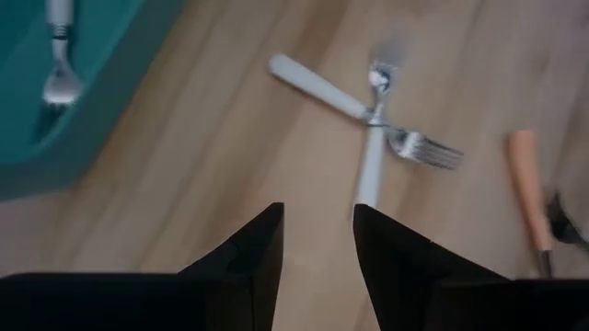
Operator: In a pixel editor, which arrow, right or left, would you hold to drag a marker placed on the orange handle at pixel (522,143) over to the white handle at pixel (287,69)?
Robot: left
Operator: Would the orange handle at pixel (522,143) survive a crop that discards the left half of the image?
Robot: yes
